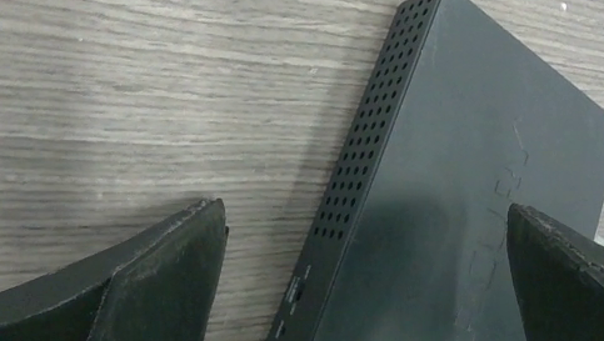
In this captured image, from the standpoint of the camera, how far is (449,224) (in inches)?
6.36

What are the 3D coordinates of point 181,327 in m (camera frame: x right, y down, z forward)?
(-0.026, 0.035, 0.125)

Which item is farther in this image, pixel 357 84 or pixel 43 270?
pixel 357 84

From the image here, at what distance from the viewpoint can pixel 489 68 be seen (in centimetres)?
17.0

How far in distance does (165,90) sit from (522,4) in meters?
0.147

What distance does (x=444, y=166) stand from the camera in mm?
161

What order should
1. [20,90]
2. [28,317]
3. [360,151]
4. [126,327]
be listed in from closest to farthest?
[28,317] < [126,327] < [20,90] < [360,151]

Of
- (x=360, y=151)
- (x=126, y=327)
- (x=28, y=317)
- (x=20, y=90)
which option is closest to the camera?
(x=28, y=317)

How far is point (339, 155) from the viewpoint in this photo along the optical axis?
17.4 cm

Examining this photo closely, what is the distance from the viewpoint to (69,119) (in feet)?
0.468

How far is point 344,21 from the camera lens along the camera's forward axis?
0.577 ft

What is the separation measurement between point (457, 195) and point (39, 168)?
11.4 cm

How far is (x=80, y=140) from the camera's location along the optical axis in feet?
0.471

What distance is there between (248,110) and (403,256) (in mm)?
62

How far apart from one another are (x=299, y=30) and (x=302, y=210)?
0.184 feet

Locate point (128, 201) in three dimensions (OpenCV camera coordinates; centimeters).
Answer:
(-4.5, 0.8, 14.8)

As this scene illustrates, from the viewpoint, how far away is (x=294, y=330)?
15.1 cm

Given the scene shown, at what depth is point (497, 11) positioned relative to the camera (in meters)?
0.204

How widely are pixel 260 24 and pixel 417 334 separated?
0.338 ft

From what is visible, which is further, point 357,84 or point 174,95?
point 357,84

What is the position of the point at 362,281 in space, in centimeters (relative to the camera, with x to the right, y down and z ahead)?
(1.7, 3.0, 14.8)

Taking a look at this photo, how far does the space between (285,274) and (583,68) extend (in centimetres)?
16.3
